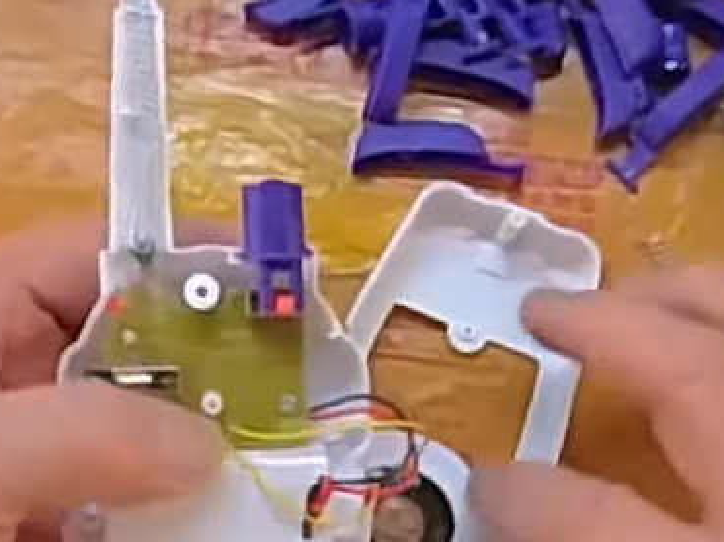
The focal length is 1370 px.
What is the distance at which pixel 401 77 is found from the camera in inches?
13.66

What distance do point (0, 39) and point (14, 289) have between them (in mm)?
99

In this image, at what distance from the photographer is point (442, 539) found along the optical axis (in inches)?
12.66

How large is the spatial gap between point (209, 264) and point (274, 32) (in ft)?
0.33

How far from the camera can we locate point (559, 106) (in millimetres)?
361

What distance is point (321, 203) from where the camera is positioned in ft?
1.15

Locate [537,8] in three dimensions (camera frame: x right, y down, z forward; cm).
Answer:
(4.5, -6.7, 35.7)

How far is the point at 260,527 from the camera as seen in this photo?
28.0cm

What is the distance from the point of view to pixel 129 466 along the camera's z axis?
0.26 metres

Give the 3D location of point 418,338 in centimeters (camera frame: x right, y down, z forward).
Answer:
(1.4, 1.7, 34.3)

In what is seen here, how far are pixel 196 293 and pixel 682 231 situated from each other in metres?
0.14

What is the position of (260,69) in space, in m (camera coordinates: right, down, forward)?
(-0.026, -0.052, 0.360)

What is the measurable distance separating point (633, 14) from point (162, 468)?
17.4 cm

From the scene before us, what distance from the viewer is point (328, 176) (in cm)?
35.3

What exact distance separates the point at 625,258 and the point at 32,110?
0.515 feet

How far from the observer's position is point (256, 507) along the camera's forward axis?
279mm

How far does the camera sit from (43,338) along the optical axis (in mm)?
289
